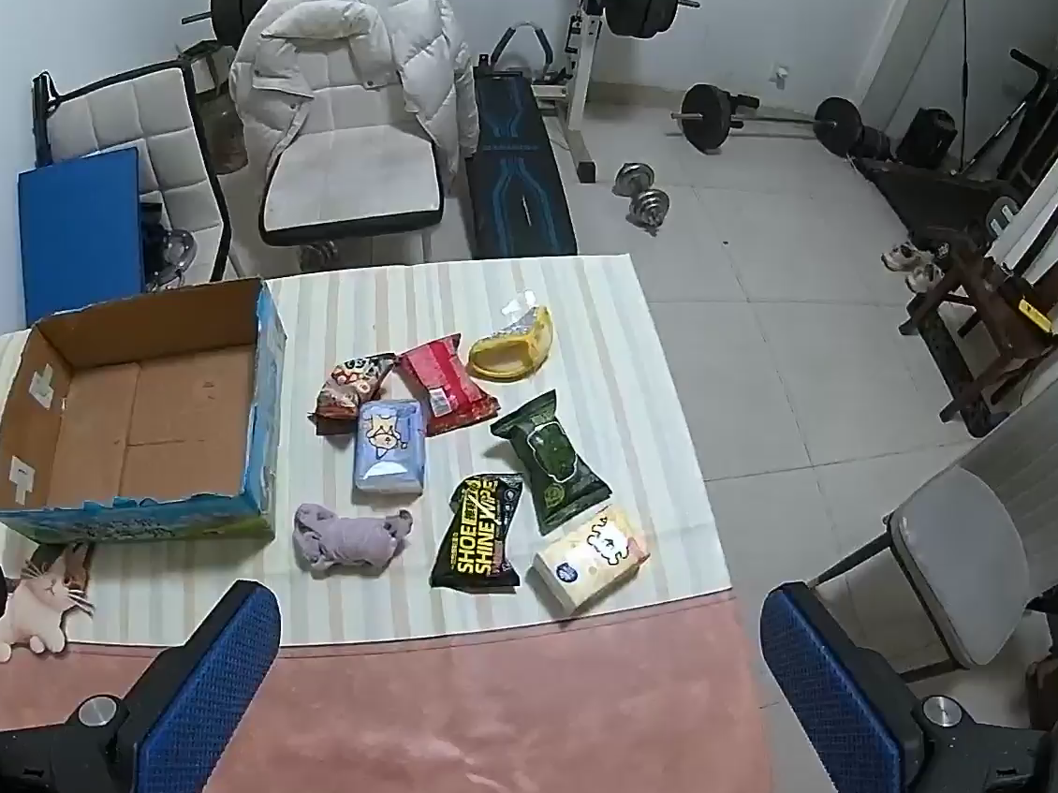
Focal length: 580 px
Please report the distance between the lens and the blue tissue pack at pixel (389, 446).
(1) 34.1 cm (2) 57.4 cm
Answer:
2
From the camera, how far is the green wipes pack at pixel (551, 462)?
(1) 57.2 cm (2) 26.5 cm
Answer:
1
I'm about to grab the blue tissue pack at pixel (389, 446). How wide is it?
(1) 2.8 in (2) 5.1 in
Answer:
1
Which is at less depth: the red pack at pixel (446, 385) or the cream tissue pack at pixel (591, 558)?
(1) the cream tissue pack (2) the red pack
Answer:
1
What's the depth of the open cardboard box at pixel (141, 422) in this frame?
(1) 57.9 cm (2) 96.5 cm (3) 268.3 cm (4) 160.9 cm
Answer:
1
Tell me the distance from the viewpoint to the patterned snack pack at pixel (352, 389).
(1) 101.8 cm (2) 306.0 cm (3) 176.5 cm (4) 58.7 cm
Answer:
4
